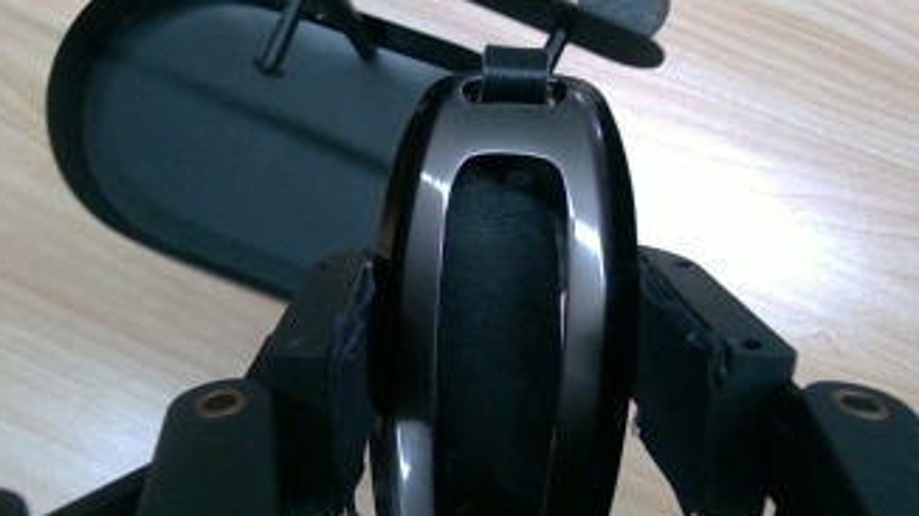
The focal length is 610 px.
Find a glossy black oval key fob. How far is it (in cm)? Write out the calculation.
Pixel: (497, 331)
Edges: (380, 323), (631, 330)
Size in pixels = √((631 − 380)² + (330 − 323)²) = 251 px
Real size ≈ 3.8 cm
Distance = focal length × real size / size in pixels = 610 × 3.8 / 251 = 9.2 cm
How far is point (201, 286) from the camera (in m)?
0.348
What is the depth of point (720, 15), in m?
0.332
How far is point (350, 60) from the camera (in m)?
0.341
